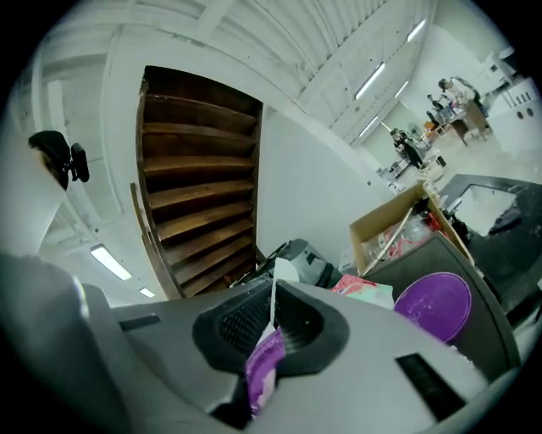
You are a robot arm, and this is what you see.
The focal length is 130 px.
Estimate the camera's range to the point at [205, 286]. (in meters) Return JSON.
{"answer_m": 1.37}
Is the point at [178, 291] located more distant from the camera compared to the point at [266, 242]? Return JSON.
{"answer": false}
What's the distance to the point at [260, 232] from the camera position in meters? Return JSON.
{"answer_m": 1.88}
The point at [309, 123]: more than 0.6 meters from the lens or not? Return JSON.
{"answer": true}
